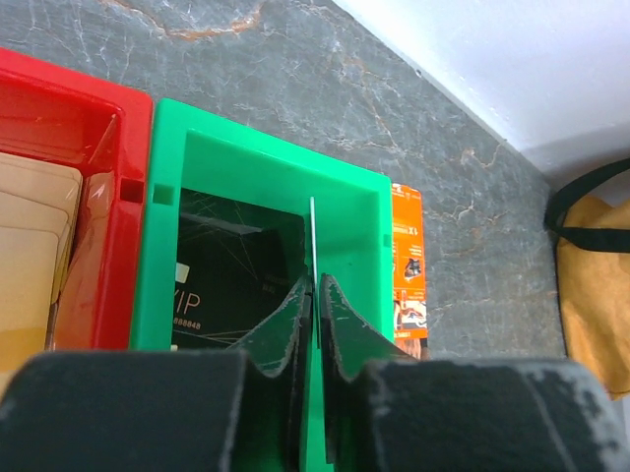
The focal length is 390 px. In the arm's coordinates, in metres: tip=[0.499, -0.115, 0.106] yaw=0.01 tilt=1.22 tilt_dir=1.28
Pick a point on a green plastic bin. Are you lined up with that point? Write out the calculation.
Green plastic bin: pixel (204, 152)
Where the gripper would land if lowered vertically: (234, 300)
Error right in the image ~ -0.039 m
Error up in the image ~ 0.053 m
Image right, in the arm's axes = (cos(yaw), sin(yaw)) = (cos(0.01), sin(0.01)) = (1.000, 0.010)
Image up, in the arm's axes = (-sin(yaw), cos(yaw)) = (-0.010, 1.000)
Move = error right * image right + error up * image up = -0.039 * (1.000, 0.010) + 0.053 * (-0.010, 1.000) = (-0.040, 0.053) m
Target = tip + move = (0.499, -0.115) + (-0.040, 0.053) = (0.459, -0.062) m
Distance to move = sqrt((-0.040)**2 + 0.053**2) = 0.066 m
Lined up (within 0.02 m)? 0.066 >= 0.02, so no
